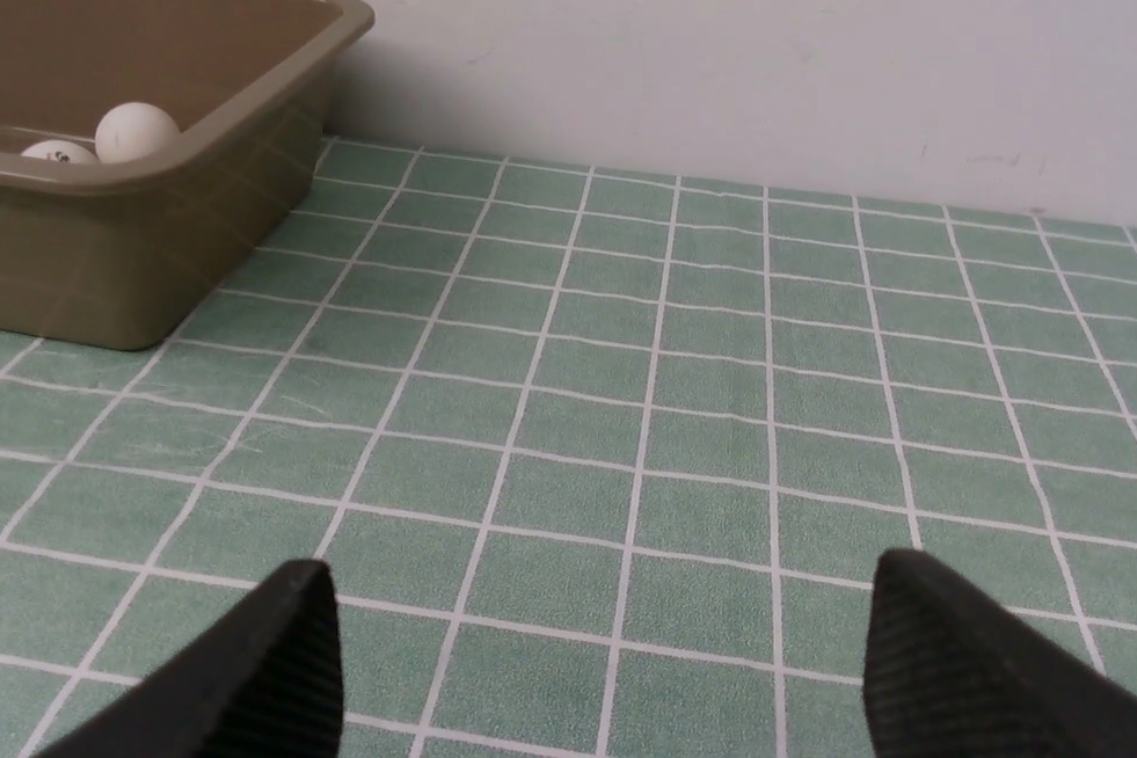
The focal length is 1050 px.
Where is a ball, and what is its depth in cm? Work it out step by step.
Pixel: (135, 130)
Endpoints: (95, 143), (171, 117)
Size in pixels = sqrt((171 - 95)**2 + (143 - 117)**2) = 80 px
True size ~ 3.7 cm
Depth = focal length * true size / size in pixels = 1050 * 3.7 / 80 = 48.6 cm
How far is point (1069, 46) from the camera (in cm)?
52.9
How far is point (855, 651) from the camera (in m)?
0.317
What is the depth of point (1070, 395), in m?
0.441
